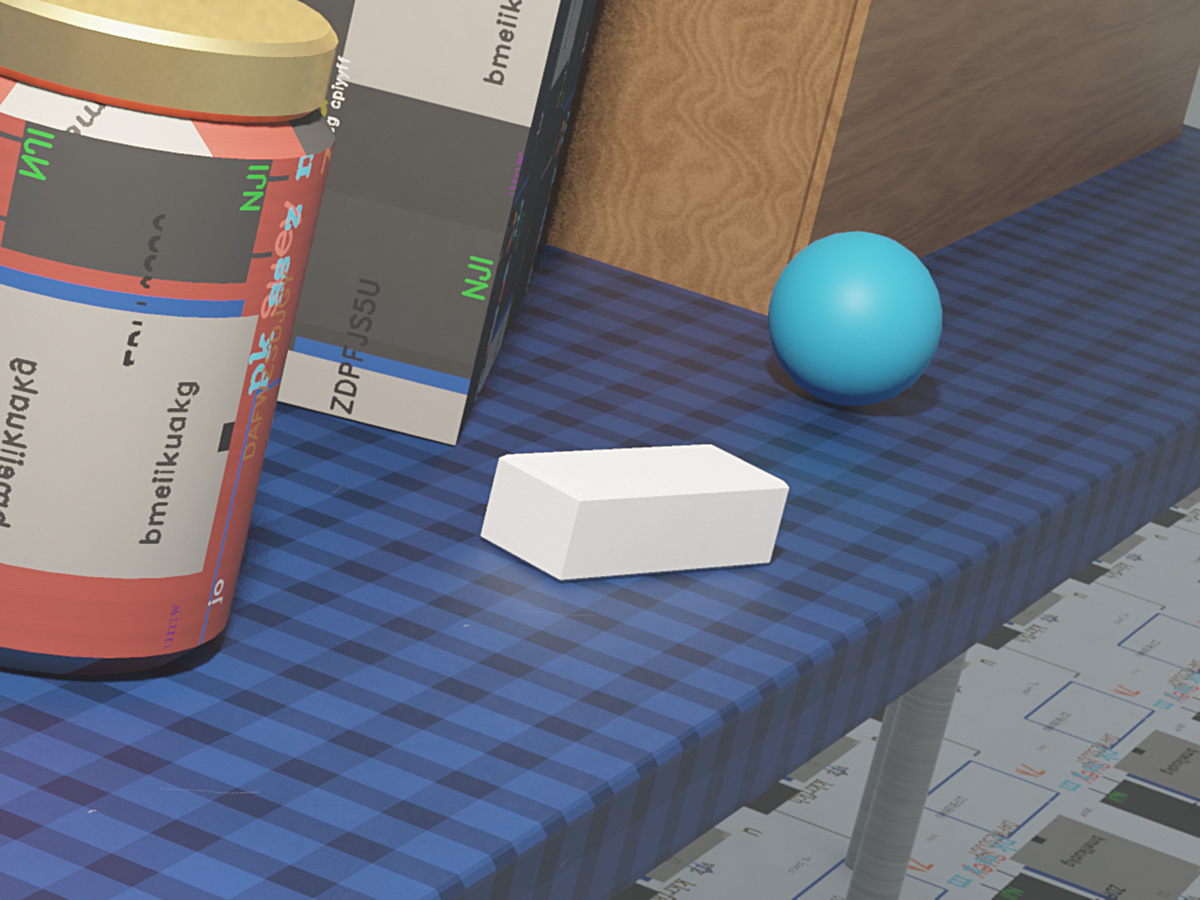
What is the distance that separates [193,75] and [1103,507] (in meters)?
0.428

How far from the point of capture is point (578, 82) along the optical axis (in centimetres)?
115.6

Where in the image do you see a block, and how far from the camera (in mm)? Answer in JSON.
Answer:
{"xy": [633, 511], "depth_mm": 874}

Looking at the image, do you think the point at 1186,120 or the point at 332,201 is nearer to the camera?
the point at 332,201

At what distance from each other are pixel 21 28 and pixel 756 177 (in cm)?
45.7

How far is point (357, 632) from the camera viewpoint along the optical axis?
0.805 meters

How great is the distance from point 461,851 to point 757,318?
452mm

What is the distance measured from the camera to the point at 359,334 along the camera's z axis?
940 mm

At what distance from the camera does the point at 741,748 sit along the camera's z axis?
828 millimetres

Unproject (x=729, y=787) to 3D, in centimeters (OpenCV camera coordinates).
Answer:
(2.7, 6.9, 83.0)

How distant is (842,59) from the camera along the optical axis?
44.49 inches

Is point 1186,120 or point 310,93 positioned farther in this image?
point 1186,120

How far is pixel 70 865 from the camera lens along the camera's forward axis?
0.662 metres

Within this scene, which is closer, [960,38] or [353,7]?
[353,7]

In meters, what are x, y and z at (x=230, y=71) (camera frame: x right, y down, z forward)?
(-0.065, -0.067, 0.714)

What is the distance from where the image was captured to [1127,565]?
134.84 inches

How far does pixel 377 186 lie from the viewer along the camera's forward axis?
93.1cm

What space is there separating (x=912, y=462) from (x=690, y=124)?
0.159 m
